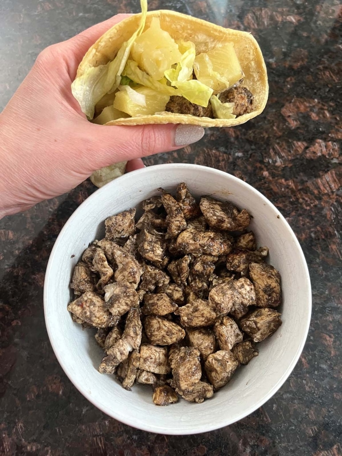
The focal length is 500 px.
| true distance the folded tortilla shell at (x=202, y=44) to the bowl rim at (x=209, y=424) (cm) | 21.9 |
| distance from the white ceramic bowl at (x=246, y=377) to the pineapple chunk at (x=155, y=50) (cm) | 19.5 |
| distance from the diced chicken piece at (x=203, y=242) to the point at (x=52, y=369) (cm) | 14.1 |
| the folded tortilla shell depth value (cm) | 30.4 |
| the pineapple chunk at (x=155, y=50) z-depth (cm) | 28.5 |
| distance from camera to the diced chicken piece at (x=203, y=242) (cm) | 31.0 |
